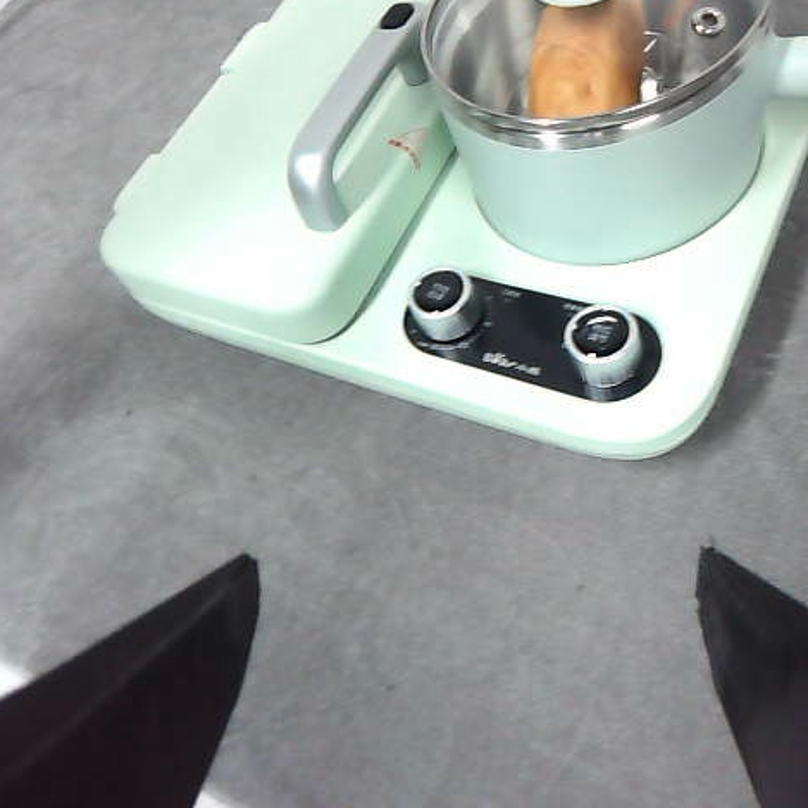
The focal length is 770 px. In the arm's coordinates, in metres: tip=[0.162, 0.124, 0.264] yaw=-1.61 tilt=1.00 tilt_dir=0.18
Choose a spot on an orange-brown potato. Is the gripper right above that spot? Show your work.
Orange-brown potato: pixel (588, 49)
Going straight down, the gripper lands at: (664, 788)
Gap right in the image ≈ 0.018 m (measured parallel to the ground, though from here the point appears left of the landing spot)
Gap up in the image ≈ 0.276 m
Image right, in the arm's axes = (cos(yaw), sin(yaw)) = (cos(-1.61), sin(-1.61)) = (-0.039, -0.999)
Image up, in the arm's axes = (-sin(yaw), cos(yaw)) = (0.999, -0.039)
Move = gap right × image right + gap up × image up = 0.018 × (-0.039, -0.999) + 0.276 × (0.999, -0.039) = (0.275, -0.029) m
New position = tip + move = (0.162, 0.124) + (0.275, -0.029) = (0.437, 0.095) m
Distance to move = √(0.275² + (-0.029)²) = 0.277 m
Lined up (within 0.02 m)? 0.277 ≥ 0.02, so no
